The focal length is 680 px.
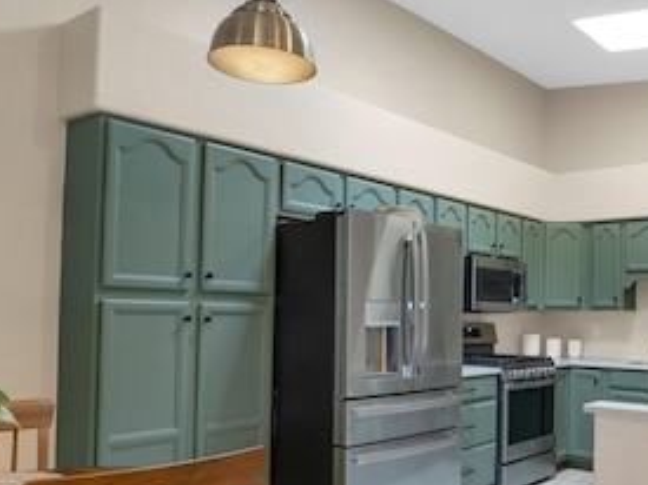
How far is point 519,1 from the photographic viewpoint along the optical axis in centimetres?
449

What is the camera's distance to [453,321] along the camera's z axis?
151 inches

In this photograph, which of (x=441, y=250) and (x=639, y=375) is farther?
(x=639, y=375)

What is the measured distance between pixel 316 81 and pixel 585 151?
9.26 ft

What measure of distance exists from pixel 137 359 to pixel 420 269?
1432 mm

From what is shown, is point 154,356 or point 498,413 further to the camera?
point 498,413

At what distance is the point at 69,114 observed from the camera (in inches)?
132

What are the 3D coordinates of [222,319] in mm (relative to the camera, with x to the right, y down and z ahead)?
(-459, 389, 3520)

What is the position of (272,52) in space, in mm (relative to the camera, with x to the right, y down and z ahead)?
(-141, -624, 2445)

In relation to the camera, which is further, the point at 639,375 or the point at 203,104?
the point at 639,375

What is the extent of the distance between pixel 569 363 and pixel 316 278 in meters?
2.63

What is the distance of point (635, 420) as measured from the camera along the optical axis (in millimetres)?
2424

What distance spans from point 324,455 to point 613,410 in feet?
4.89

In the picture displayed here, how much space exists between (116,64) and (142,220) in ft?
2.14

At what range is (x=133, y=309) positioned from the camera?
3.22 m

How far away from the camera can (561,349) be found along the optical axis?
565 centimetres

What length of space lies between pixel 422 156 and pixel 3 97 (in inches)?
90.1

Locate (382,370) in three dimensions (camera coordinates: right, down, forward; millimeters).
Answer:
(316, 665, 3469)

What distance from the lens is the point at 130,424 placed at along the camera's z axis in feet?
10.4

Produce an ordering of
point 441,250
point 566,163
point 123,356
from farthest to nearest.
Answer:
point 566,163 → point 441,250 → point 123,356

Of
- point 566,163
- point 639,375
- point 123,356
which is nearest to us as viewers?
point 123,356

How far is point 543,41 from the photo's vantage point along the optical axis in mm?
5114

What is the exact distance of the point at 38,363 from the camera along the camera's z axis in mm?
3289
